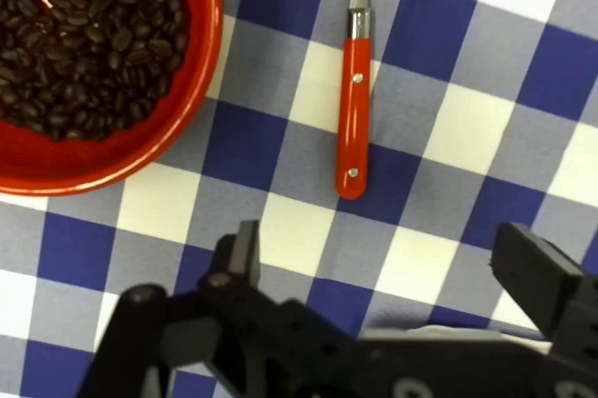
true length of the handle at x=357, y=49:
9 cm
